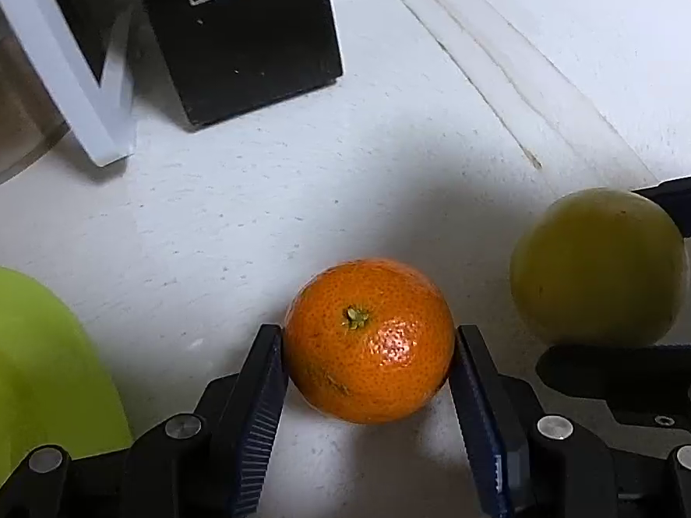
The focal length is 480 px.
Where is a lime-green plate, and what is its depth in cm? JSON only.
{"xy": [15, 334], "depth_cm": 14.4}
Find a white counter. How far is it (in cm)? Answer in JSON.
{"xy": [452, 124], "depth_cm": 21.0}
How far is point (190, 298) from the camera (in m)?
0.166
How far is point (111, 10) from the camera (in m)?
0.266
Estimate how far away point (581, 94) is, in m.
0.216
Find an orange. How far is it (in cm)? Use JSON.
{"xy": [370, 342], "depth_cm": 9.9}
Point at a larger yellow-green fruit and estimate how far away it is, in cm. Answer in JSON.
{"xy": [600, 268], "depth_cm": 10.2}
